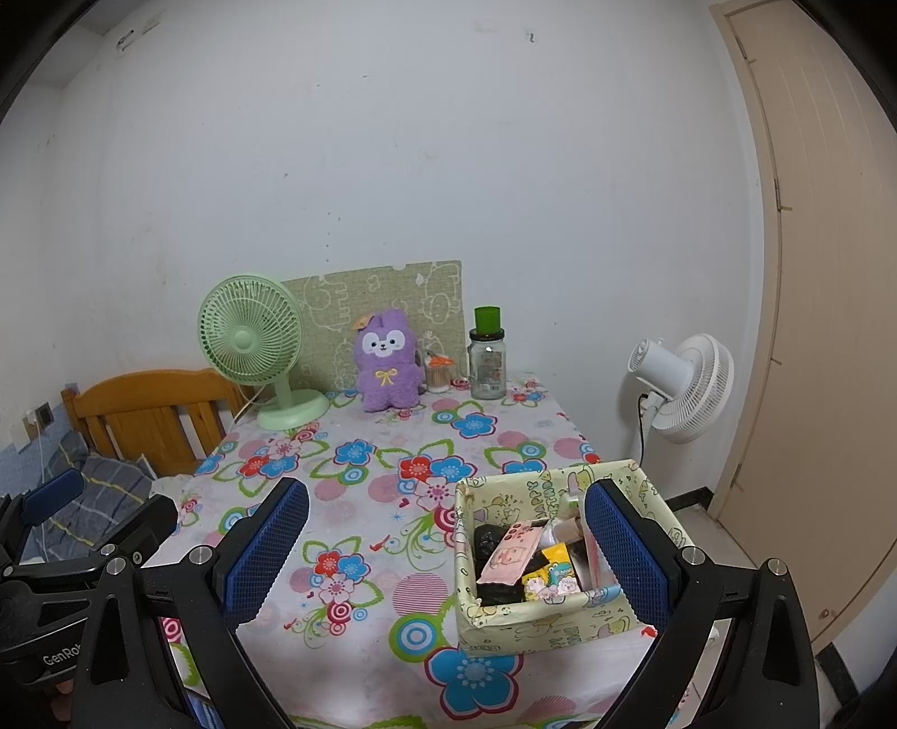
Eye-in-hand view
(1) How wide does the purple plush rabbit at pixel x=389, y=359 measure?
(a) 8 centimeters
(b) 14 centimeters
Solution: b
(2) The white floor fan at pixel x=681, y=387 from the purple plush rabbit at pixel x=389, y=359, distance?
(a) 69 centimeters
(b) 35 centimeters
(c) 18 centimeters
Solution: a
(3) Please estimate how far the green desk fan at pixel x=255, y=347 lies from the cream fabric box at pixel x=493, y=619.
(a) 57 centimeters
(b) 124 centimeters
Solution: a
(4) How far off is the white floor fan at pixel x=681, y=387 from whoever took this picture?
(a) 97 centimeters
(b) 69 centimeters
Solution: b
